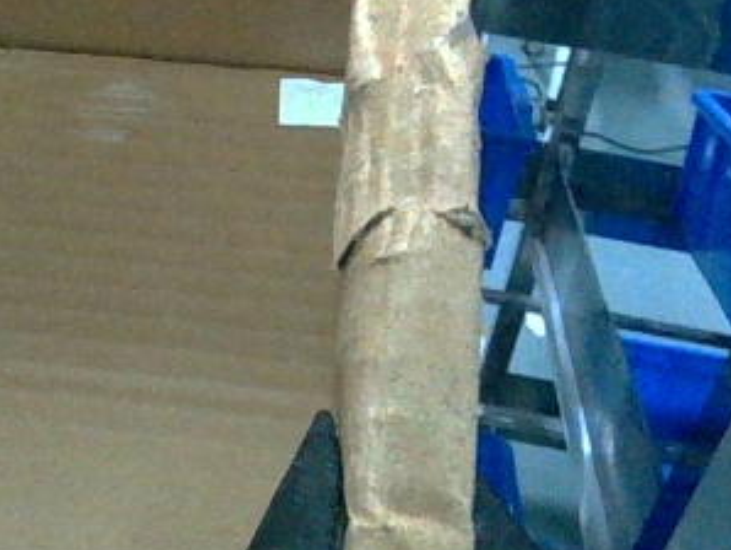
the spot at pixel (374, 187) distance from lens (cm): 8.1
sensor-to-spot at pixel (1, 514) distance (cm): 25.1
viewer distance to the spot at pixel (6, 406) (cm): 26.3
